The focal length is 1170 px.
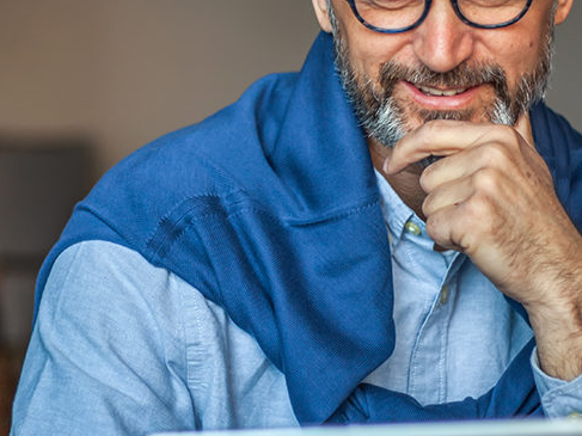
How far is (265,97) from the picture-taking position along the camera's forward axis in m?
1.27

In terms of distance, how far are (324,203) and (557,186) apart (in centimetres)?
27

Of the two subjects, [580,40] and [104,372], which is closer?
[104,372]

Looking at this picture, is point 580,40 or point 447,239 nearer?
point 447,239

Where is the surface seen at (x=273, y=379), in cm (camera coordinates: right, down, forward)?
(-2, 16, 114)

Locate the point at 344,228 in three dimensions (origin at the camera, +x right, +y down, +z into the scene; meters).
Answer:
(0.05, 0.01, 1.11)

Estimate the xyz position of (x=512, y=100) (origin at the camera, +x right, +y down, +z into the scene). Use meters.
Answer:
(0.22, -0.12, 1.18)

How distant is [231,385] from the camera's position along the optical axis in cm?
113

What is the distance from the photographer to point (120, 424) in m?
1.01

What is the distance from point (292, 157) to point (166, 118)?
3518mm

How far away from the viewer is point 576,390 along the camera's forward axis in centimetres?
105

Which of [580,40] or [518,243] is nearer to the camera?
[518,243]

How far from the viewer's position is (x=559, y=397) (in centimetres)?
106

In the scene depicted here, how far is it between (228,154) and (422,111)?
20 centimetres

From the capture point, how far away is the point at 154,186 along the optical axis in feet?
3.70

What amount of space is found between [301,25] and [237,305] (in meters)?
3.37

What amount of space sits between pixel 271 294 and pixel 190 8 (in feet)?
11.9

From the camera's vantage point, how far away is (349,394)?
1106mm

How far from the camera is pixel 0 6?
4909 mm

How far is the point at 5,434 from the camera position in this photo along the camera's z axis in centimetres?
331

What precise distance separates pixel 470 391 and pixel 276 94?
0.38m
